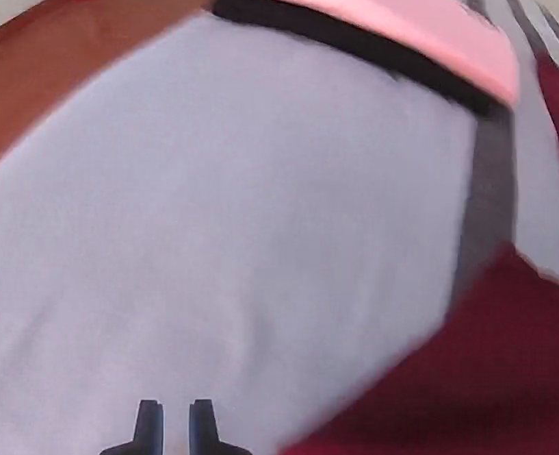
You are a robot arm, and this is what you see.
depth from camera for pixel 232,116 Around 213 mm.
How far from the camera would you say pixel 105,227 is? About 161 mm from the camera.
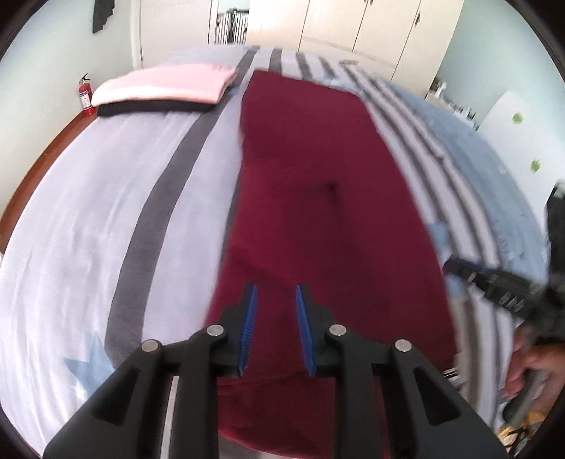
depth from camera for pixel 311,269 Around 194 mm.
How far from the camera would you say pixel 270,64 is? About 620 mm from the camera.
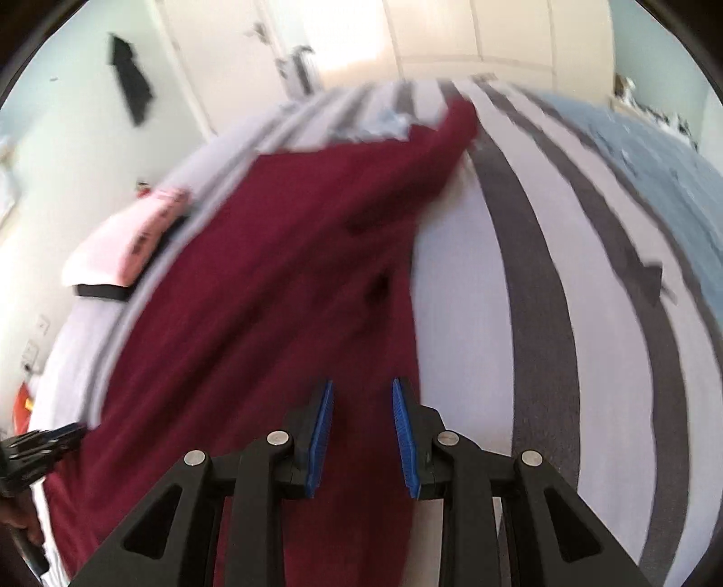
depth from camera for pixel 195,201 Around 296 mm.
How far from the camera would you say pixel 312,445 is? About 72 mm from the camera.
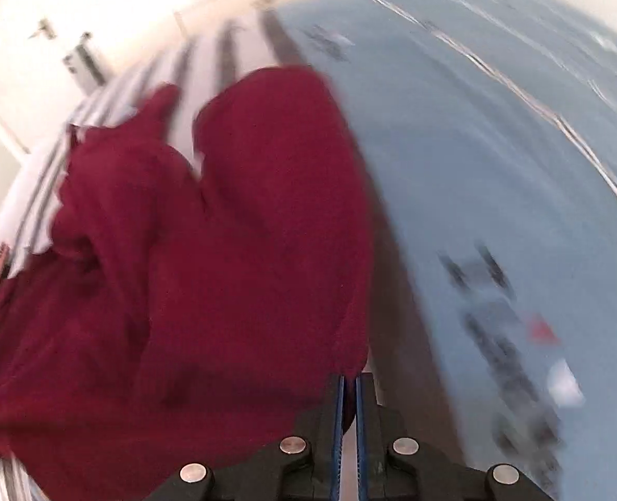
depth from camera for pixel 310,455 Around 66 mm.
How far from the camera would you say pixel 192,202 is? About 236 mm from the camera.
